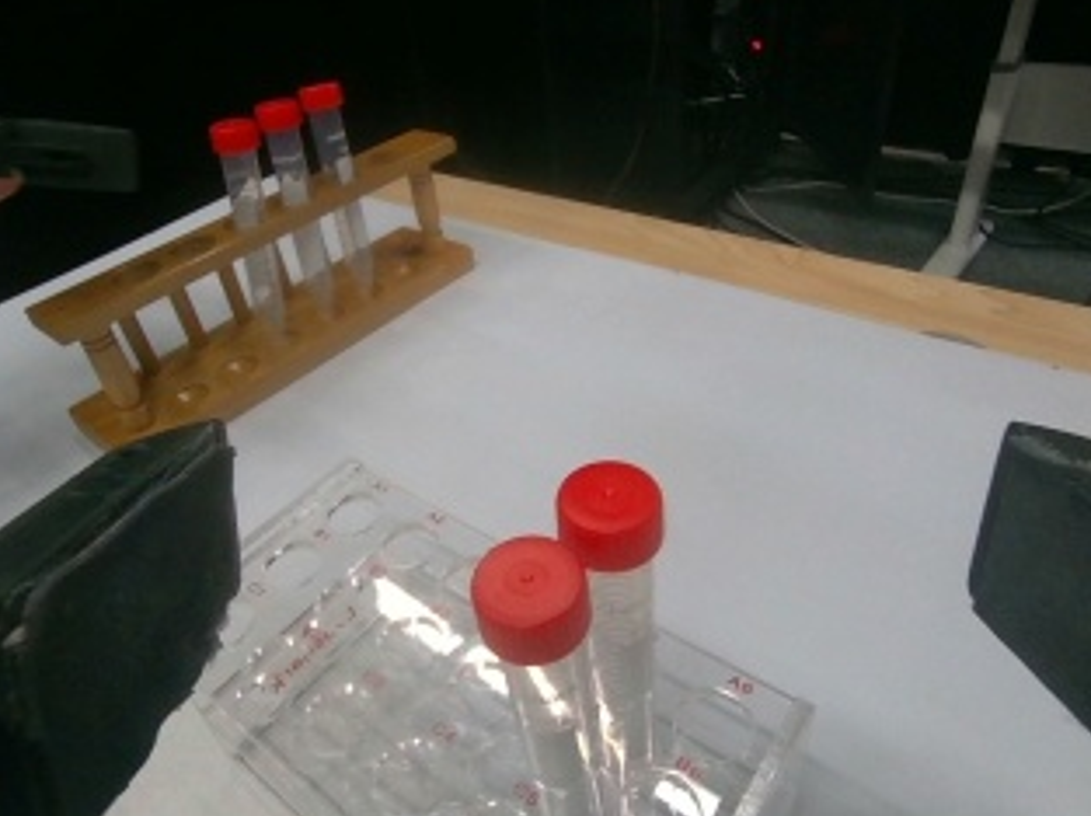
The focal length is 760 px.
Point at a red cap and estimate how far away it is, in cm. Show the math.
Location: (528, 584)
Opposite edges: (516, 538), (546, 660)
Apparent span = √((546 − 516)² + (660 − 538)²) = 126 px
Real span ≈ 2.2 cm
Depth = focal length × real span ÷ apparent span = 760 × 2.2 ÷ 126 = 13.3 cm
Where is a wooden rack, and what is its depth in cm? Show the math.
Location: (200, 381)
Opposite edges: (241, 230), (304, 370)
Apparent span = √((304 − 241)² + (370 − 230)²) = 154 px
Real span ≈ 8.2 cm
Depth = focal length × real span ÷ apparent span = 760 × 8.2 ÷ 154 = 40.5 cm
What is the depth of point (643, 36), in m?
1.438
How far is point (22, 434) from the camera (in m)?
0.403
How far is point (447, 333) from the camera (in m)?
0.435
